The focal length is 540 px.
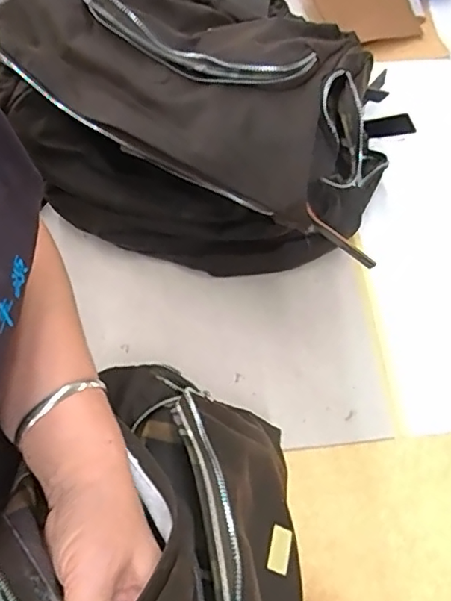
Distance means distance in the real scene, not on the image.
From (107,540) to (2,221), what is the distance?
0.15 meters

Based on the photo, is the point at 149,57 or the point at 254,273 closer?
the point at 149,57

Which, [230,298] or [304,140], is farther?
[230,298]

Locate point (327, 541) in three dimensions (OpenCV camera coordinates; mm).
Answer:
(83, 196, 458)

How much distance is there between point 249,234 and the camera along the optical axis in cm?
49.2

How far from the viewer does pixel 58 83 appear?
0.43m

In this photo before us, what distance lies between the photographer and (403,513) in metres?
0.46

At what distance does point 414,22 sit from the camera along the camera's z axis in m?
0.71

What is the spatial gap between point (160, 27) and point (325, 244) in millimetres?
255

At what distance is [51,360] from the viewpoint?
1.064 feet

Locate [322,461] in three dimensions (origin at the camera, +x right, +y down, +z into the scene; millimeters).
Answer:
(84, 139, 484)

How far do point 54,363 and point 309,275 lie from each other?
0.29 metres

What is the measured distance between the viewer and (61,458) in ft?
0.99

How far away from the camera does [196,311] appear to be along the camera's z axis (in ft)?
1.73

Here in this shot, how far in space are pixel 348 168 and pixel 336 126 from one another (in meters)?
0.04

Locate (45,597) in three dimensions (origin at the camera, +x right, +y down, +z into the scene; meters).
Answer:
(-0.085, 0.139, 0.266)

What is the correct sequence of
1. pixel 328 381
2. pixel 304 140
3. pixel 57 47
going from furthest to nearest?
pixel 328 381 > pixel 57 47 > pixel 304 140

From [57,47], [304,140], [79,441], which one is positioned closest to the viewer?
[79,441]

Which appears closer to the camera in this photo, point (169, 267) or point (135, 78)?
point (135, 78)

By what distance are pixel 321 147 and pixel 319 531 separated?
31.1 centimetres

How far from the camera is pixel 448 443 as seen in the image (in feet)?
1.61

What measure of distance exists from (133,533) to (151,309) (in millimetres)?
279

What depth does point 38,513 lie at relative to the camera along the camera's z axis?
12.04 inches
